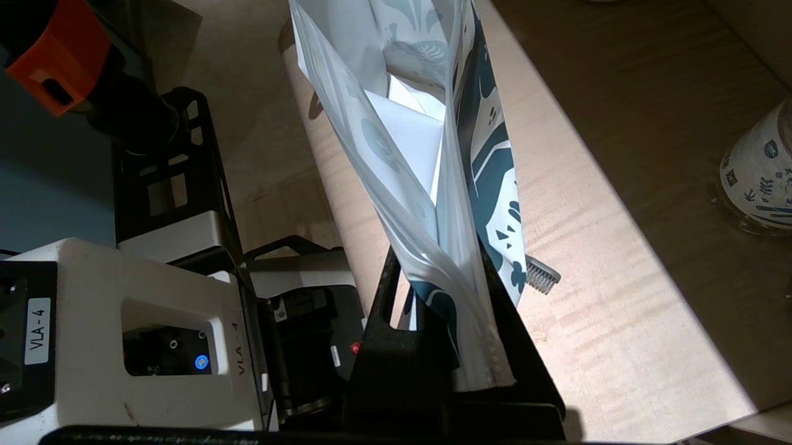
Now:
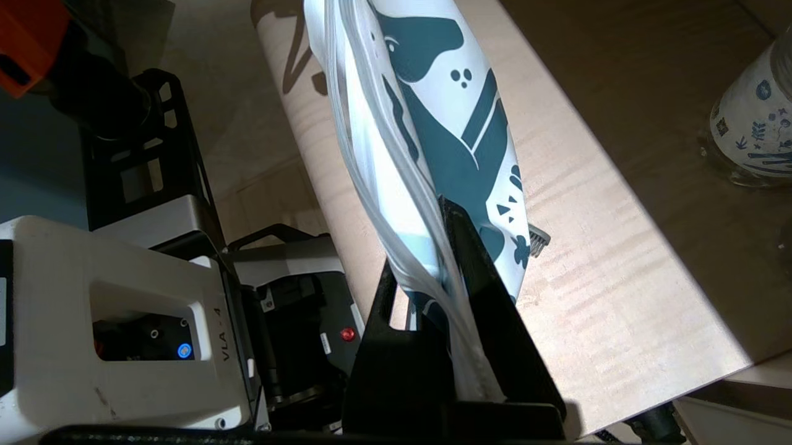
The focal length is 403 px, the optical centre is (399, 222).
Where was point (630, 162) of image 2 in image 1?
[641, 204]
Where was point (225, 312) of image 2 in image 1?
[242, 326]
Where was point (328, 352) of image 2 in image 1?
[337, 365]
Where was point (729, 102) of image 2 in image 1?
[738, 156]
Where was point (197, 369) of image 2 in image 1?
[215, 384]
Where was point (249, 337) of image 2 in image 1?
[263, 351]
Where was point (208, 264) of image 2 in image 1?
[227, 279]
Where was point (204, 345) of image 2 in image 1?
[221, 359]
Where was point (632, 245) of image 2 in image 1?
[640, 286]
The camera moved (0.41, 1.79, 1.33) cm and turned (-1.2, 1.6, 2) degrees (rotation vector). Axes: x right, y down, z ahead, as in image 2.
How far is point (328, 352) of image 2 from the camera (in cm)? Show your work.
Match in image 1: (337, 365)
Lens distortion: small
Corrected for the turn = (337, 365) rotated by (1.2, -1.6, -2) degrees = (331, 358)
Disparity in y = 358 - 352 = 6 px, too small to triangulate
Depth: about 81.5 cm
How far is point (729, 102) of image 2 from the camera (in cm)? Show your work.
Match in image 1: (738, 156)
Lens distortion: small
Corrected for the turn = (738, 156) rotated by (1.2, -1.6, -2) degrees = (718, 137)
Disparity in y = 137 - 102 = 35 px
Pixels from centre = 137 - 222 = -85 px
Depth = (focal length * move down - pixels from centre * move ahead) / disparity = (403 * 1.79 - (-85) * 1.33) / 35 = (721.37 - (-113.05)) / 35 = 834.42 / 35 = 23.8 cm
